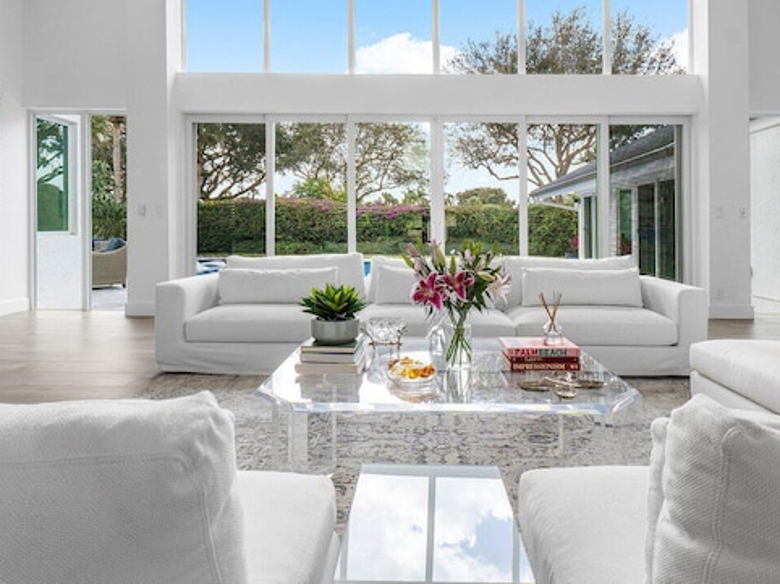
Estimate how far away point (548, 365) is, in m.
2.762
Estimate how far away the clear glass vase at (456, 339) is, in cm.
287.6
